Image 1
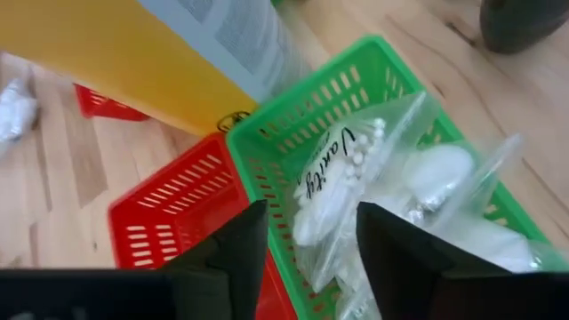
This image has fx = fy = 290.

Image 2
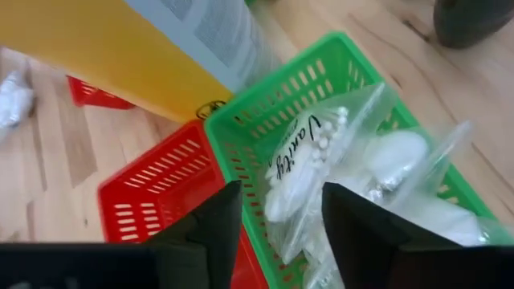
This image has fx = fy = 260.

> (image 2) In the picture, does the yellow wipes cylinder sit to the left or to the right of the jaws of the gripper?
left
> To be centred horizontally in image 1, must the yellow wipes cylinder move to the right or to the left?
right
